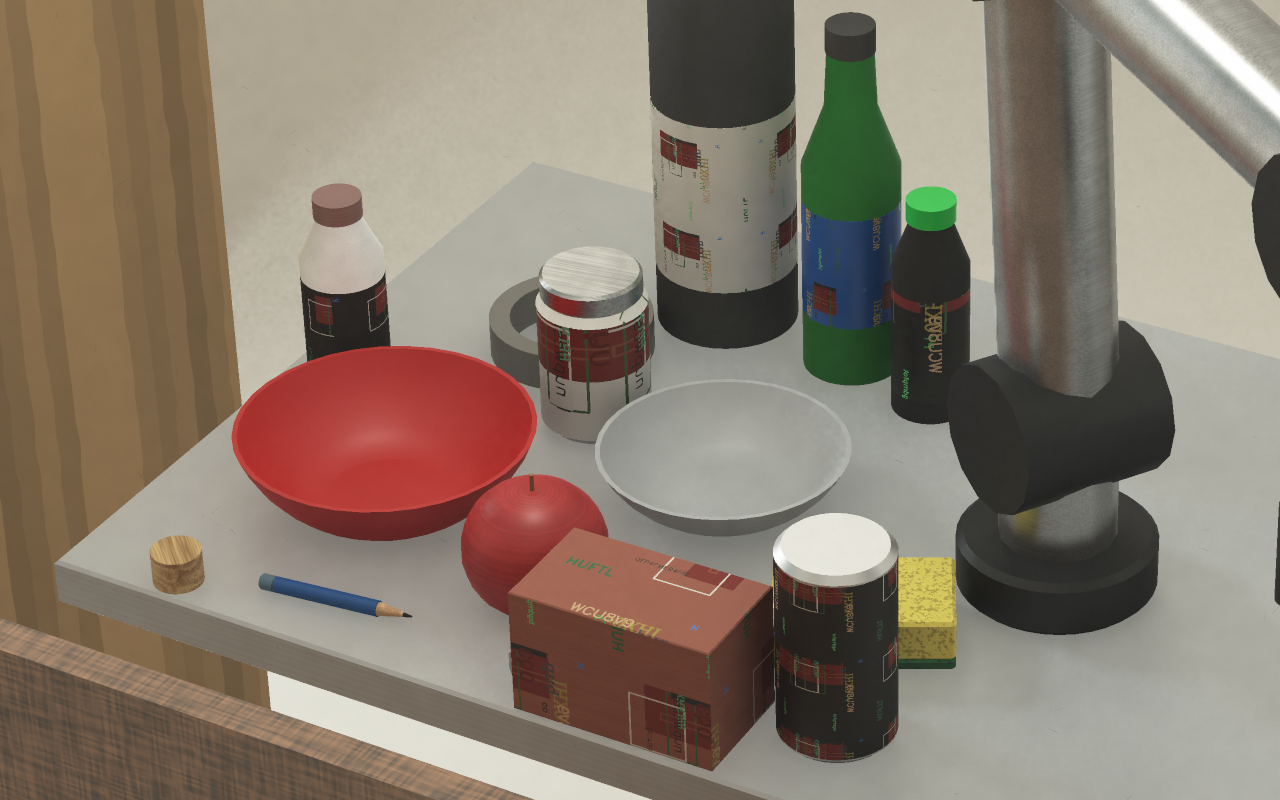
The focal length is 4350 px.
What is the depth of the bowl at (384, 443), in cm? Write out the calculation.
Physical size ~ 17.3 cm
Opposite edges: (232, 443), (531, 443)
Apparent size = 531 - 232 = 299 px
Depth = focal length * physical size / apparent size = 4350 * 17.3 / 299 = 251.7 cm
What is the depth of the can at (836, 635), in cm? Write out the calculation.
Physical size ~ 13.4 cm
Opposite edges: (836, 513), (836, 762)
Apparent size = 762 - 513 = 249 px
Depth = focal length * physical size / apparent size = 4350 * 13.4 / 249 = 234.1 cm
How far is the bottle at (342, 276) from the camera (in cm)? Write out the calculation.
Physical size ~ 10.1 cm
Opposite edges: (335, 184), (348, 350)
Apparent size = sqrt((348 - 335)**2 + (350 - 184)**2) = 167 px
Depth = focal length * physical size / apparent size = 4350 * 10.1 / 167 = 263.1 cm
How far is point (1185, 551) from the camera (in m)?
2.48
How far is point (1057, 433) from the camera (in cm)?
234.9
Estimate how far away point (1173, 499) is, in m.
2.52
